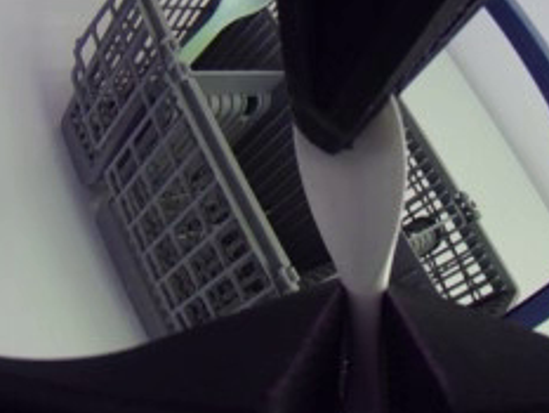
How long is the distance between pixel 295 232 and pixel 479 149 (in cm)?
45.4

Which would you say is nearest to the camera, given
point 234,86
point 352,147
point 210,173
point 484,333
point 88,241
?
point 484,333

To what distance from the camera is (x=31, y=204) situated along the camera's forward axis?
10.46 inches

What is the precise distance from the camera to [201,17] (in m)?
0.268

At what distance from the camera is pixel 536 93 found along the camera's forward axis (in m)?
0.693

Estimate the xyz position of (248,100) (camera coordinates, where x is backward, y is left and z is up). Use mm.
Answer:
(-270, 14, 54)

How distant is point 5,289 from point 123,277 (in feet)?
0.212

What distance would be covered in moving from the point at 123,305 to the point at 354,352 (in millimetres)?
200

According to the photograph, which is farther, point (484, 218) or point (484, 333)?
point (484, 218)

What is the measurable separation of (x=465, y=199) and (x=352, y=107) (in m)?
0.218

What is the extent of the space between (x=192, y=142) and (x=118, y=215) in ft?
0.249

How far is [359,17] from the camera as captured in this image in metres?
0.083

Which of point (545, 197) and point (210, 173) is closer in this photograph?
point (210, 173)

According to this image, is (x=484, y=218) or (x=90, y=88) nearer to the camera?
(x=90, y=88)

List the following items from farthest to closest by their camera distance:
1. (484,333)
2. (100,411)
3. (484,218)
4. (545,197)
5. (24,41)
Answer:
(545,197), (484,218), (24,41), (484,333), (100,411)

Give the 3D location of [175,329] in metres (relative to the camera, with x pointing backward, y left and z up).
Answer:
(-0.248, 0.048, -0.058)

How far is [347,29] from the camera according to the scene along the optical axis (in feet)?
0.279

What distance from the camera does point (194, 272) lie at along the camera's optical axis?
222 mm

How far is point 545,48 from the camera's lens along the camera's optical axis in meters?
0.172

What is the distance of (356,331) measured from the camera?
3.80 inches

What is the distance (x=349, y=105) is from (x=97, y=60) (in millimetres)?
191

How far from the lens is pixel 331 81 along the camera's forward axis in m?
0.092

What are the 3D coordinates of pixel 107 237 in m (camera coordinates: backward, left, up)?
(-0.279, 0.090, -0.018)
